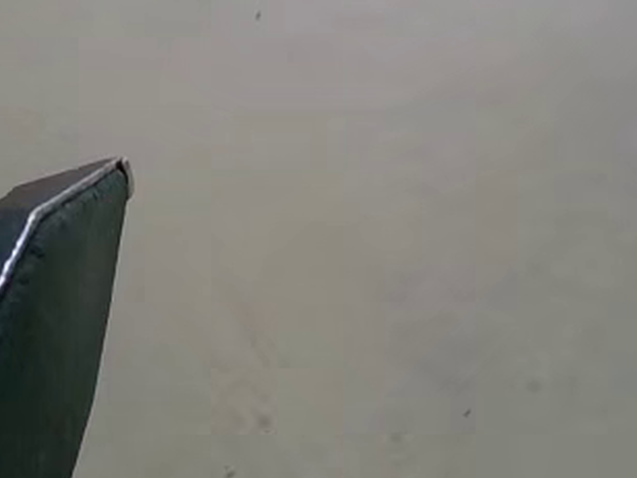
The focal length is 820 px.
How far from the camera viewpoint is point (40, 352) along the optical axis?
0.075m

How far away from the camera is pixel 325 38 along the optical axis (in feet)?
0.778

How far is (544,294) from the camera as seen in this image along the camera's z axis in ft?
0.614

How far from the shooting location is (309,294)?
0.604ft

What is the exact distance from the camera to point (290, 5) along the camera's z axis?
24.6cm

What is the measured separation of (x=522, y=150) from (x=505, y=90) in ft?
0.076

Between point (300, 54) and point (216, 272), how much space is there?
7.8cm

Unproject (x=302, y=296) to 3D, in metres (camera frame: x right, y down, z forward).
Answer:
(-0.003, 0.012, 0.184)

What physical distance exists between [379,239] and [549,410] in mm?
54

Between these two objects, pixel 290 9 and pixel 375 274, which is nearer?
pixel 375 274

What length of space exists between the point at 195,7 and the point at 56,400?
0.606 feet

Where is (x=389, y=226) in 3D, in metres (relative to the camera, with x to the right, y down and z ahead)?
(0.017, -0.003, 0.197)

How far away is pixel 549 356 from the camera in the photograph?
178 mm

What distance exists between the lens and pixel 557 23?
0.247 metres

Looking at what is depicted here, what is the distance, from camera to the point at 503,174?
0.208 m

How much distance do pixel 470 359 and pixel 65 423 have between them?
11.2cm

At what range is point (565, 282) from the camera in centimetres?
18.9

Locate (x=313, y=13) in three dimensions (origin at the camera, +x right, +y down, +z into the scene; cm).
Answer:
(-0.2, -6.9, 24.4)

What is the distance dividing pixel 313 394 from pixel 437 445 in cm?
2.7
